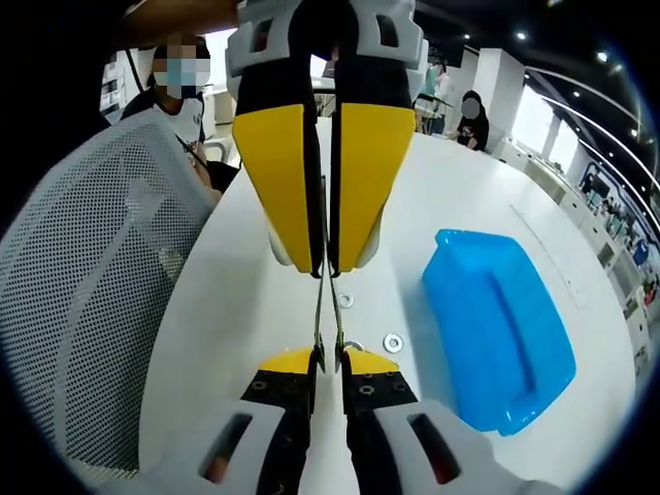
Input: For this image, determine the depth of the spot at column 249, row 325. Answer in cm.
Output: 14.8cm
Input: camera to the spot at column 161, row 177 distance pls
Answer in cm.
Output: 17.4cm
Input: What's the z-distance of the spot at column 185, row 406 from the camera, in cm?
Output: 9.3cm
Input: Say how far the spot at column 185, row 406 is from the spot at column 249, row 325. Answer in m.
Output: 0.083m
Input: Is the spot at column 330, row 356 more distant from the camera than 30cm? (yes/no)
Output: no
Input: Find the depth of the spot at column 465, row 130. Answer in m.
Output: 1.665m
